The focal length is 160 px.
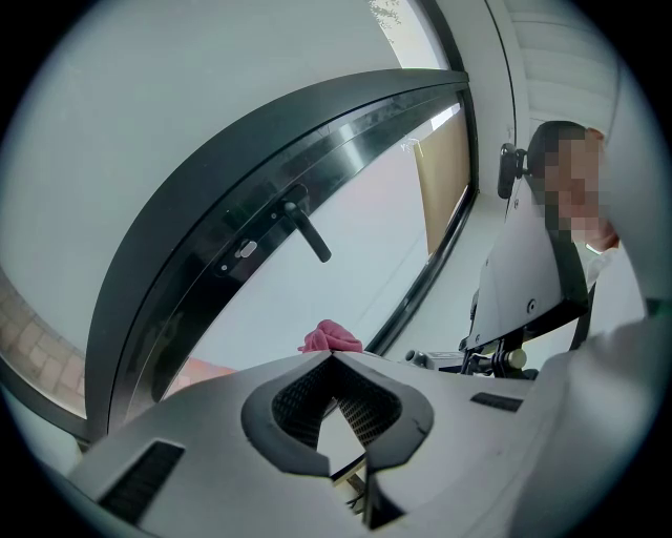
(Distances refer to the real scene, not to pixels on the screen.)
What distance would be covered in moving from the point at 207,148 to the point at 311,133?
0.141 m

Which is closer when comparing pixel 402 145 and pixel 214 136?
pixel 214 136

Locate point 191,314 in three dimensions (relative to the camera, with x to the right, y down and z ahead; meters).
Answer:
(-0.236, 0.083, 0.198)

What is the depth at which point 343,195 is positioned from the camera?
33.5 cm

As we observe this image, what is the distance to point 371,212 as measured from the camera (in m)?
0.410

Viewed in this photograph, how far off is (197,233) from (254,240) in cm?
8.4

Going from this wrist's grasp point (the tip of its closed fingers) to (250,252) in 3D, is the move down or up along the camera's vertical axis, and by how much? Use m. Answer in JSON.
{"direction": "up", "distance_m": 0.070}

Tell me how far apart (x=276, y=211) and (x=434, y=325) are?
971 millimetres

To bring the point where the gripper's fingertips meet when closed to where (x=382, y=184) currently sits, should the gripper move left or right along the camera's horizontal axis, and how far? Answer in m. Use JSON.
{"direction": "right", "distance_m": 0.119}

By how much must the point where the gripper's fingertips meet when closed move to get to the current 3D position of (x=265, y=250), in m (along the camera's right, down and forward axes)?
(-0.129, -0.076, 0.145)

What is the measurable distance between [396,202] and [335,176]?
0.286 metres

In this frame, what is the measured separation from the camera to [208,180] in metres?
0.139

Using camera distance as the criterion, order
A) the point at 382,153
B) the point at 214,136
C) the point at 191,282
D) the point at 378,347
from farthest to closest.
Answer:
the point at 378,347 > the point at 382,153 > the point at 191,282 > the point at 214,136

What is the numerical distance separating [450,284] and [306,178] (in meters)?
1.018

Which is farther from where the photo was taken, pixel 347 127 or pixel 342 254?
pixel 342 254

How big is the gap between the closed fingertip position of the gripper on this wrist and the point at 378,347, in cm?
81.1

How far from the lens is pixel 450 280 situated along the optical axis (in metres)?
0.867

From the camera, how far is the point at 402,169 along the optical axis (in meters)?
0.441

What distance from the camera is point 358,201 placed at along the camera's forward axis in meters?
0.365

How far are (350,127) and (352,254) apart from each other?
28.8 cm

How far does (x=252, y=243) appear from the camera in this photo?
21.4 centimetres

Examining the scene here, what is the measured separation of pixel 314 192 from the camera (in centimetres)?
26.3

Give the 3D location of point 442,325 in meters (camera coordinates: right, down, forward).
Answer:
(0.608, 0.354, 0.781)

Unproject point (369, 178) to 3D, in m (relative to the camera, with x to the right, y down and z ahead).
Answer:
(0.080, -0.212, 0.361)

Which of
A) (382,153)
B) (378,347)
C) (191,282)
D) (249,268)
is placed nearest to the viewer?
(191,282)

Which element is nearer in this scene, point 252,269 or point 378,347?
point 252,269

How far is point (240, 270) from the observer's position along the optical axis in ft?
0.780
